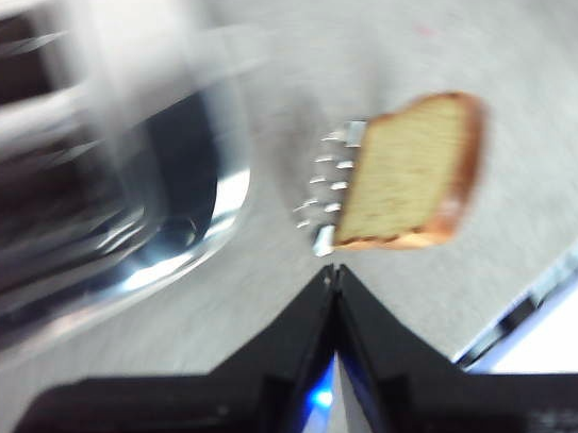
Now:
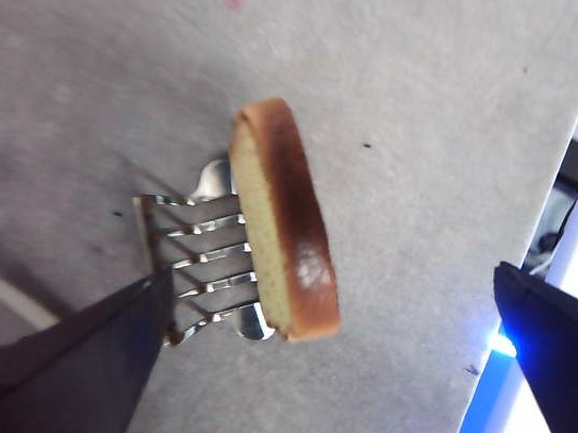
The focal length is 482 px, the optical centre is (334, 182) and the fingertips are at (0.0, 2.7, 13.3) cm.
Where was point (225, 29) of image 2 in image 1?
[408, 44]
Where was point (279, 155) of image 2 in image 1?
[477, 126]
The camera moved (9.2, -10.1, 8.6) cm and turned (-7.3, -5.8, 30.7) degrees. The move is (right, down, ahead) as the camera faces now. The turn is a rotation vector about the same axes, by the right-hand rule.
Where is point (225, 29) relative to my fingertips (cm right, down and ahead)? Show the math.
In image 1: (408, 44)
Lens distortion: small
With the camera's turn undone = (408, 44) rotated by (7.3, 5.8, -30.7) degrees = (358, -58)
Disparity in x = 358 - 225 = 133 px
Pixels from centre = 358 - 334 = 24 px
Depth = (focal length × move right - pixels from centre × move ahead) / disparity = (482 × 9.2 - 24 × 8.6) / 133 = (4434.4 - 206.4) / 133 = 4228 / 133 = 31.8 cm
Right of the camera = (x - centre x) × depth / focal length = (225 - 334) × 31.8 / 482 = -7.2 cm
Down from the camera = (y - centre y) × depth / focal length = (29 - 182) × 31.8 / 482 = -10.1 cm
Offset = (right, down, depth) - fingertips = (-7.2, -10.1, 31.8) - (0.0, 2.7, 13.3) = (-7.2, -12.8, 18.5) cm
Between the fingers? no
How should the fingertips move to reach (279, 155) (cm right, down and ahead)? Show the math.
In image 1: (477, 126)
Lens distortion: small
With the camera's turn undone = (477, 126) rotated by (7.3, 5.8, -30.7) degrees = (466, -21)
Disparity in x = 466 - 279 = 187 px
Pixels from centre = 466 - 334 = 132 px
Depth = (focal length × move right - pixels from centre × move ahead) / disparity = (482 × 9.2 - 132 × 8.6) / 187 = (4434.4 - 1135.2) / 187 = 3299.2 / 187 = 17.6 cm
Right of the camera = (x - centre x) × depth / focal length = (279 - 334) × 17.6 / 482 = -2.0 cm
Down from the camera = (y - centre y) × depth / focal length = (155 - 182) × 17.6 / 482 = -1.0 cm
Offset = (right, down, depth) - fingertips = (-2.0, -1.0, 17.6) - (0.0, 2.7, 13.3) = (-2.0, -3.7, 4.3) cm
Between the fingers? no
